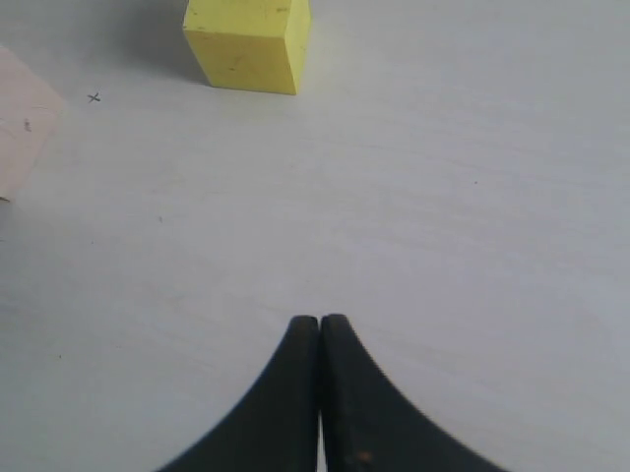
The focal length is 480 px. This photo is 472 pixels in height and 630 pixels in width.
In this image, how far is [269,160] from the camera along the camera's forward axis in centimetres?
31.5

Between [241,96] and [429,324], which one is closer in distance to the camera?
[429,324]

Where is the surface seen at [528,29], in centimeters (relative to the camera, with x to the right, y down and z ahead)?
(14.3, -12.6, 32.8)

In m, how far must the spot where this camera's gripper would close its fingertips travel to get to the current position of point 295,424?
0.048

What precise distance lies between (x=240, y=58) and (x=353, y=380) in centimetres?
25.1

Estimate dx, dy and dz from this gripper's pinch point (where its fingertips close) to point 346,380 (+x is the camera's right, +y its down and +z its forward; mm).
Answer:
(4, -5, -34)

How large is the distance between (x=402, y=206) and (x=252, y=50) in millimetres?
130

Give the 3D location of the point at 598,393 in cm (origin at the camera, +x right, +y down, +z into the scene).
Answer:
(15.1, 9.4, 25.9)

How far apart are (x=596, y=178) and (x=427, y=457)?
28.3cm

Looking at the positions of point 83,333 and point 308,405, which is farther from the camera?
point 83,333

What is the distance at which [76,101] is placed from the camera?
1.119 feet

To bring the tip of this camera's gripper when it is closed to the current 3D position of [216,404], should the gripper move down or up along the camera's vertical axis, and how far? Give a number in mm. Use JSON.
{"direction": "down", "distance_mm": 72}

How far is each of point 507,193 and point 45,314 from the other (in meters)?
0.290

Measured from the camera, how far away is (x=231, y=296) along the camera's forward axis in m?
0.291

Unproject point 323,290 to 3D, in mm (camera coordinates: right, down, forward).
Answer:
(6, 43, 287)

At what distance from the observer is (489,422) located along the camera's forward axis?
0.259 m

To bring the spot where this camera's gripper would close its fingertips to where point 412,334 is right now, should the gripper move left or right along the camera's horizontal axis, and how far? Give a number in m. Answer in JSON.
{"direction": "right", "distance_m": 0.055}

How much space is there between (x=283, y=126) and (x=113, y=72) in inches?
5.13

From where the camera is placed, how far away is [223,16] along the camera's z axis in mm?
279

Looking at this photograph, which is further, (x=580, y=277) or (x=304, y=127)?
(x=304, y=127)

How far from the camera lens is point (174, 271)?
0.980ft

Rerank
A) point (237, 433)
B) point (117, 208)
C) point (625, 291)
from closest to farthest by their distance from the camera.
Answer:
point (237, 433)
point (625, 291)
point (117, 208)

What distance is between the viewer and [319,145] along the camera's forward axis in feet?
1.036

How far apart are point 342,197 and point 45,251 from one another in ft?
0.627

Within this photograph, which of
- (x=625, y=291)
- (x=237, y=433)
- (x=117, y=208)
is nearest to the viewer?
(x=237, y=433)

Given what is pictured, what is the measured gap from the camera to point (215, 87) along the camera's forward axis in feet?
1.099

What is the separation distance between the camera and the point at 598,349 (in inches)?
10.46
